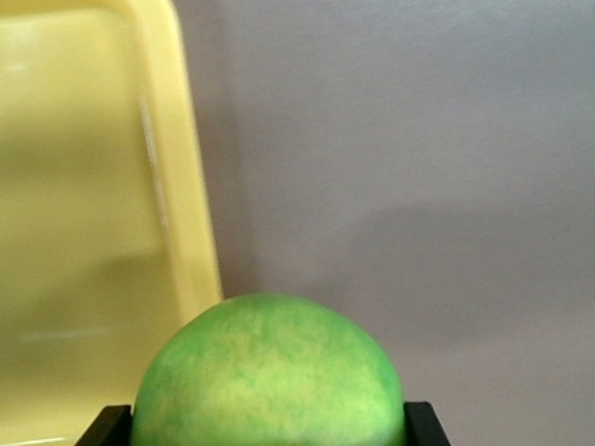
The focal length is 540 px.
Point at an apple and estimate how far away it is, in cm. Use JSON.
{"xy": [266, 443], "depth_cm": 12.3}
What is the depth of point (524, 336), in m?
0.300
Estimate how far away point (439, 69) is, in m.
0.249
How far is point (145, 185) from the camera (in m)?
0.251
